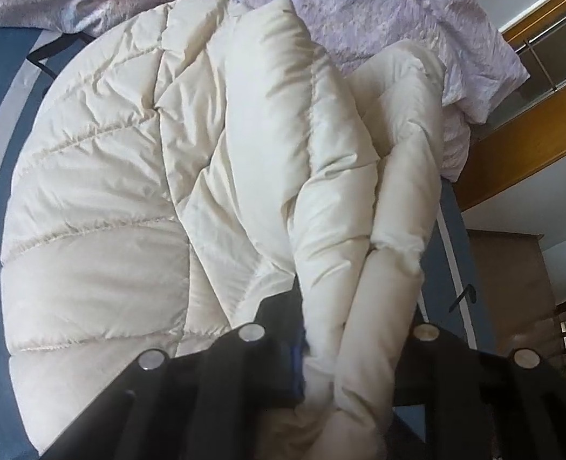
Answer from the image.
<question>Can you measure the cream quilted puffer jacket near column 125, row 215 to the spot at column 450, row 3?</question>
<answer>433 mm</answer>
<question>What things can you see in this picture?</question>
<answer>A cream quilted puffer garment, a pale purple patterned cloth, a blue surface with light stripes, and dark gripper parts.</answer>
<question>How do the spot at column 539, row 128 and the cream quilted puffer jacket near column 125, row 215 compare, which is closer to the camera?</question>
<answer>The cream quilted puffer jacket near column 125, row 215</answer>
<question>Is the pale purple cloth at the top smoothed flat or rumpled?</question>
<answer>Rumpled</answer>
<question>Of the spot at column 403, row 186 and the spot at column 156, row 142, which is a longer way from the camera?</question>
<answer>The spot at column 156, row 142</answer>
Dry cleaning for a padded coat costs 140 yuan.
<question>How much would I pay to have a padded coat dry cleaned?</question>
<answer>Dry cleaning a padded coat costs 140 yuan.</answer>
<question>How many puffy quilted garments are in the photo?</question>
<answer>Just one</answer>
